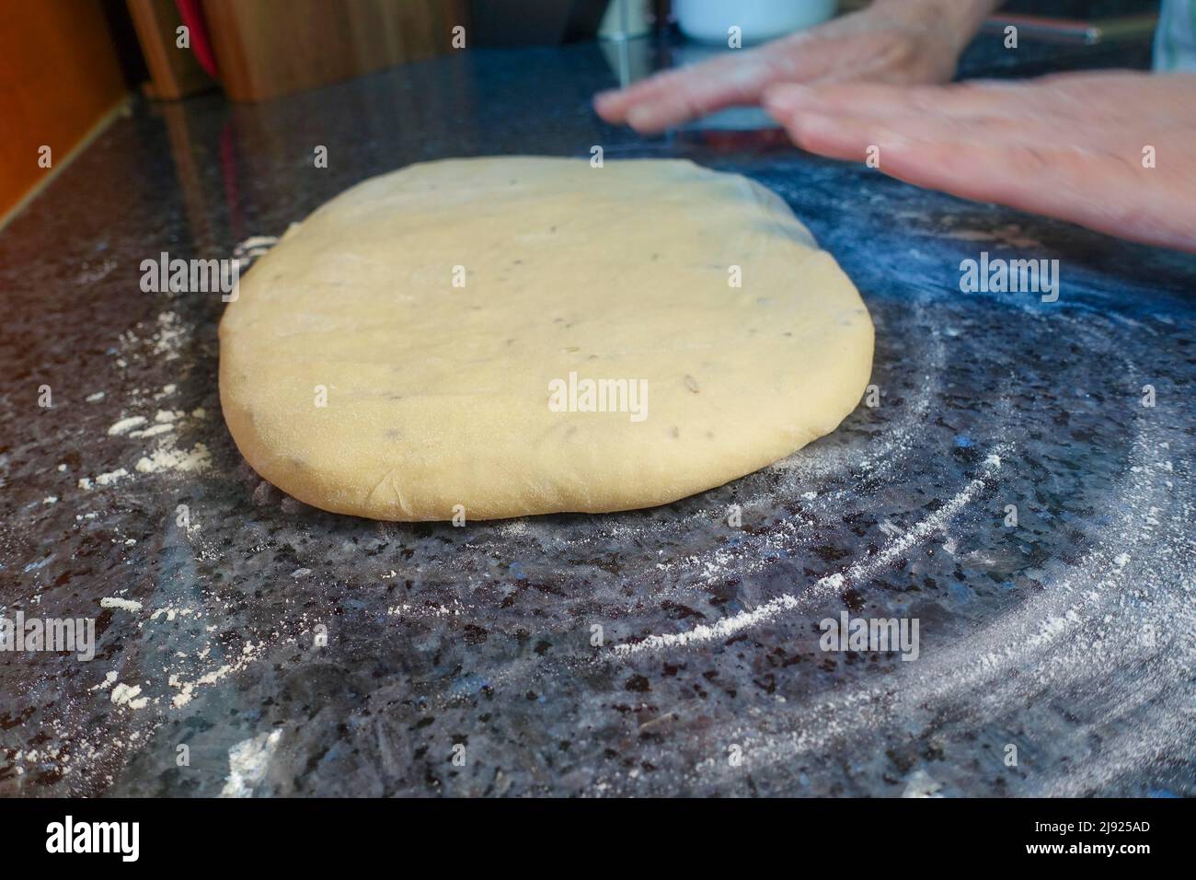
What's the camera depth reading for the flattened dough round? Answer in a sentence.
That's 467 mm.
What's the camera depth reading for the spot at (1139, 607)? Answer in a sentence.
That's 371 mm.
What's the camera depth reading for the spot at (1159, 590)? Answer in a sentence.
That's 376 mm.
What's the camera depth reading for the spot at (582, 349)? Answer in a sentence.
That's 454 mm.
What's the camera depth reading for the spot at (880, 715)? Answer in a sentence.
That's 346 mm.
